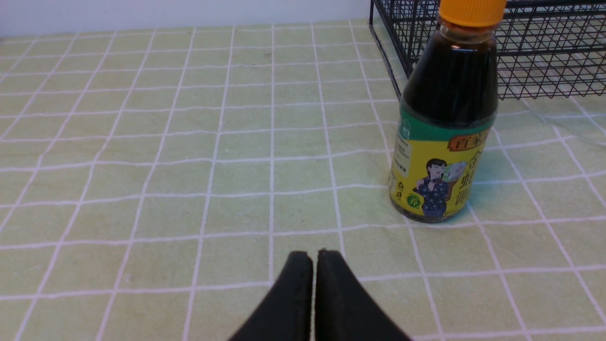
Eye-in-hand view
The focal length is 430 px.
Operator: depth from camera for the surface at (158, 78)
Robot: About 44.7 centimeters.
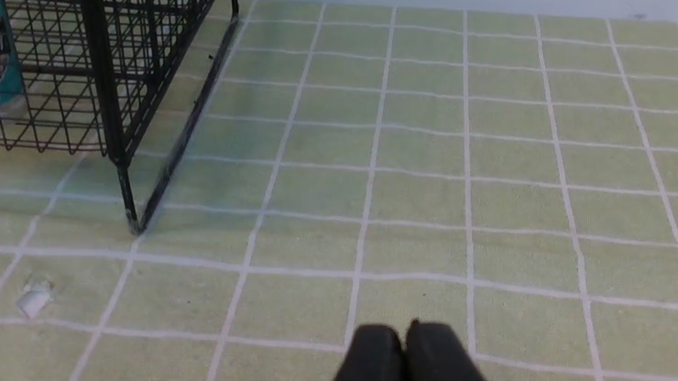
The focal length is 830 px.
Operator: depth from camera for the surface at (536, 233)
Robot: About 38.3 centimeters.
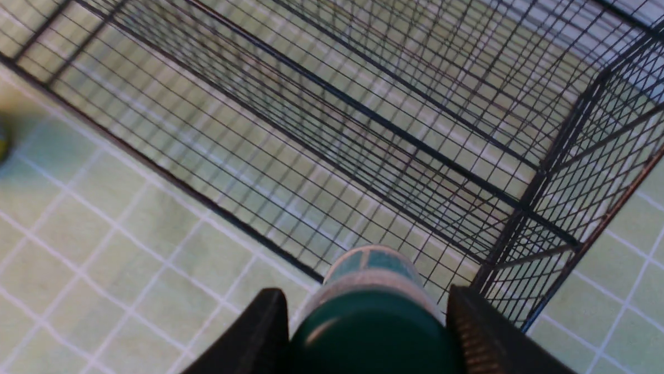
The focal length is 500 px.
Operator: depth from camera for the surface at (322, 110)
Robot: About 38.8 centimeters.
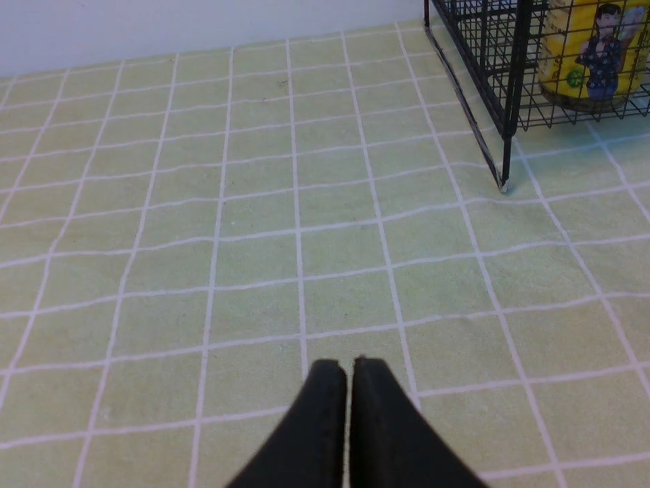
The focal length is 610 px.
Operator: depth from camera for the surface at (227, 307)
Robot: About 31.6 centimeters.
